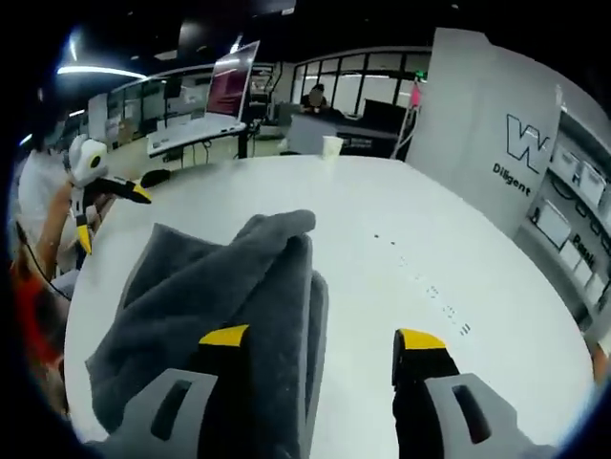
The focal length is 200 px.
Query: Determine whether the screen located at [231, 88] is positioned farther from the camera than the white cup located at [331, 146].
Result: no
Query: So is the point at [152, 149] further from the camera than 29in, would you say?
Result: no
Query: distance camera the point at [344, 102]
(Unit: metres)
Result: The point at [344, 102] sits about 3.961m away.
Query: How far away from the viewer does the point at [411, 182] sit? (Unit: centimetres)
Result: Close to 70.0cm.
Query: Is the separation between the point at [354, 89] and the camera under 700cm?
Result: yes
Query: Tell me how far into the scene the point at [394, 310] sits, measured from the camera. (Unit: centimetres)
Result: It's about 25.1cm away.
